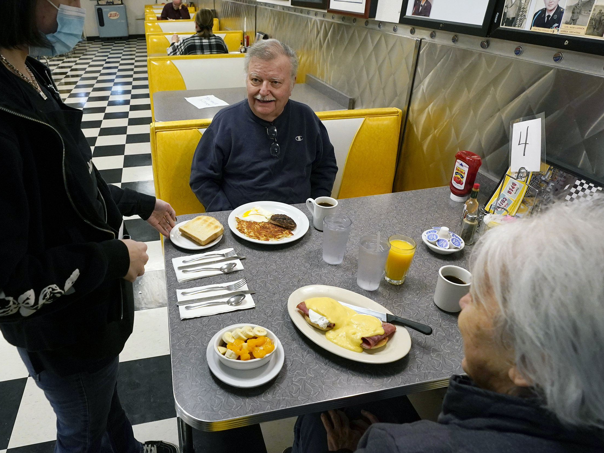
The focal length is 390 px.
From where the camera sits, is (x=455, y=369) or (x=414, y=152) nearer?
(x=455, y=369)

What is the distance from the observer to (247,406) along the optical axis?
31.5 inches

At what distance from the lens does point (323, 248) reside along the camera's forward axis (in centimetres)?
127

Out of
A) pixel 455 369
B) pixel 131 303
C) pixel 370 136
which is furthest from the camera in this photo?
pixel 370 136

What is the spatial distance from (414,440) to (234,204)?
1.53 meters

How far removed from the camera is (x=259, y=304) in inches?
42.5

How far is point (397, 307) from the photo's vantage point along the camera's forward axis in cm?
111

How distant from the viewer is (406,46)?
7.25 ft

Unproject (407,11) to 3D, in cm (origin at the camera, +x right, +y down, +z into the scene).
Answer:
(57, -116, 212)

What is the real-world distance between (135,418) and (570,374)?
1625mm

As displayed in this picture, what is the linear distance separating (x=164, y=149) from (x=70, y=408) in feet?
4.10

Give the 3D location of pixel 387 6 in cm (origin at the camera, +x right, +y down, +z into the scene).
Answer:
(50, -128, 229)

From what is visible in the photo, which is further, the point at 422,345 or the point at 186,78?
the point at 186,78

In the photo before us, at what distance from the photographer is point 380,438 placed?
0.66 meters

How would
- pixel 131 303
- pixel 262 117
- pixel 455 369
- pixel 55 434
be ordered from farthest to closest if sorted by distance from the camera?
pixel 262 117 → pixel 55 434 → pixel 131 303 → pixel 455 369

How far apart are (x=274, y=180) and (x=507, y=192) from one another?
104cm

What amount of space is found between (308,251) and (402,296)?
0.34 m

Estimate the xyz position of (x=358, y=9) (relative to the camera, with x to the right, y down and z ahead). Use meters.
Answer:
(0.35, -1.37, 2.49)

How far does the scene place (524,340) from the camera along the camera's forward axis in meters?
0.57

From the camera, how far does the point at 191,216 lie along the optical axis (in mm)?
1473

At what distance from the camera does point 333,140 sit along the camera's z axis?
228cm

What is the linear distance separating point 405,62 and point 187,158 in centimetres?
134

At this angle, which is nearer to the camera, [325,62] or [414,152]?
[414,152]
